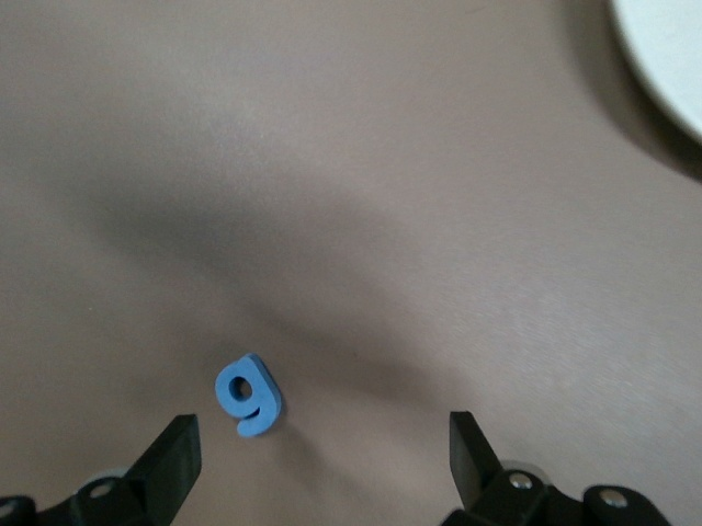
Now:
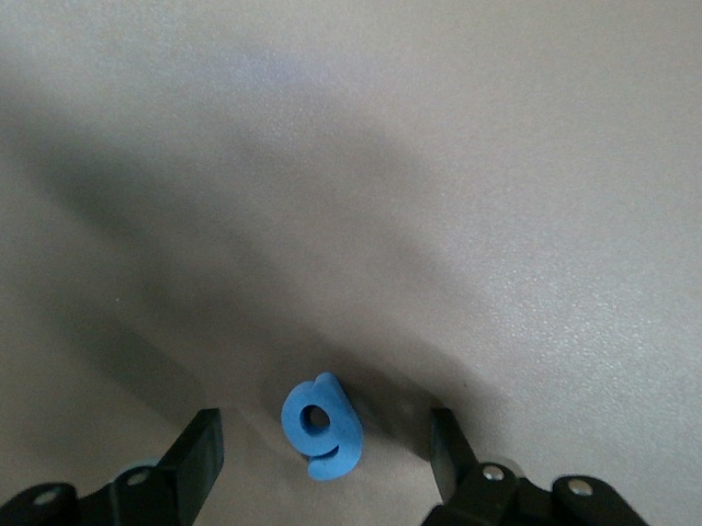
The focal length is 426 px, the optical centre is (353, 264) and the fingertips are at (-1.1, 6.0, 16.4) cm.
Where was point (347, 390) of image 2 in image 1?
[266, 364]
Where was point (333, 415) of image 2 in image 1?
[254, 383]
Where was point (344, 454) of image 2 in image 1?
[264, 413]
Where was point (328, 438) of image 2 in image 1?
[251, 402]
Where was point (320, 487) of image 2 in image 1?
[247, 441]
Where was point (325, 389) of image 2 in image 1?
[247, 364]
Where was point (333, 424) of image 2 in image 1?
[255, 390]
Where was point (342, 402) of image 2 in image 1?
[261, 373]
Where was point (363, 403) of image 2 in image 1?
[282, 373]
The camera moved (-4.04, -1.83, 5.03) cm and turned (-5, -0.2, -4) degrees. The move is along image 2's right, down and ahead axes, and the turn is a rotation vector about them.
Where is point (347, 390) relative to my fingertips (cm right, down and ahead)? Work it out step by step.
Match in image 1: (266, 364)
Lens distortion: small
With the camera's turn undone = (266, 364) rotated by (5, 0.2, 4) degrees = (264, 319)
Disparity in x = 264 - 347 = -83 px
Pixels from centre = 264 - 353 = -89 px
Depth = (focal length × move right - pixels from centre × move ahead) / disparity = (426 × (-4.04) - (-89) × 5.03) / (-83) = (-1721.04 - (-447.67)) / (-83) = -1273.37 / (-83) = 15.3 cm
Right of the camera = (x - centre x) × depth / focal length = (347 - 353) × 15.3 / 426 = -0.2 cm
Down from the camera = (y - centre y) × depth / focal length = (390 - 264) × 15.3 / 426 = 4.5 cm
From the fingertips = (right, down, depth) - fingertips = (-0.2, 4.5, 15.3) - (-1.1, 6.0, 16.4) = (0.9, -1.5, -1.1) cm
Between the fingers? maybe
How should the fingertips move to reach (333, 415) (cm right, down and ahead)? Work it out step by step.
Match in image 1: (254, 383)
Lens distortion: small
With the camera's turn undone = (254, 383) rotated by (5, 0.2, 4) degrees = (251, 337)
Disparity in x = 251 - 333 = -82 px
Pixels from centre = 251 - 353 = -102 px
Depth = (focal length × move right - pixels from centre × move ahead) / disparity = (426 × (-4.04) - (-102) × 5.03) / (-82) = (-1721.04 - (-513.06)) / (-82) = -1207.98 / (-82) = 14.7 cm
Right of the camera = (x - centre x) × depth / focal length = (333 - 353) × 14.7 / 426 = -0.7 cm
Down from the camera = (y - centre y) × depth / focal length = (415 - 264) × 14.7 / 426 = 5.2 cm
From the fingertips = (right, down, depth) - fingertips = (-0.7, 5.2, 14.7) - (-1.1, 6.0, 16.4) = (0.4, -0.8, -1.7) cm
Between the fingers? yes
